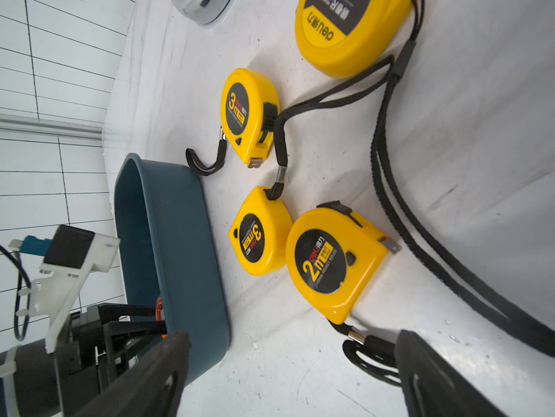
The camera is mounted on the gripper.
The distance from the camera to the yellow plastic tape measure at pixel (344, 31) is 0.112 metres.
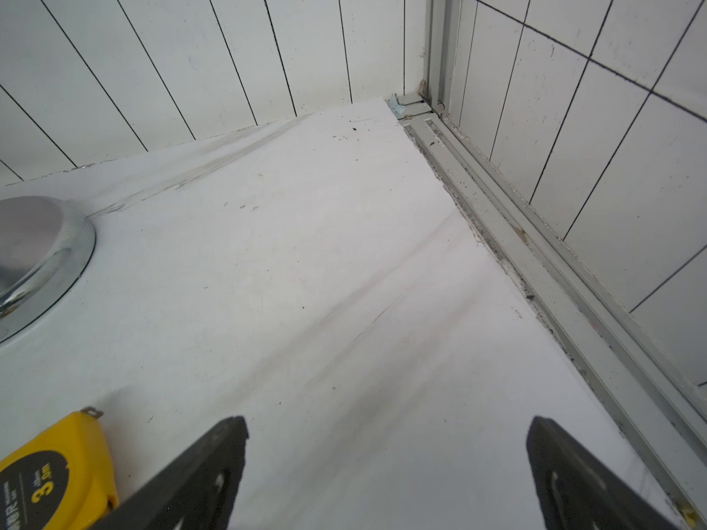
The distance from the camera to the yellow plastic tape measure at pixel (49, 488) is 0.137 metres.
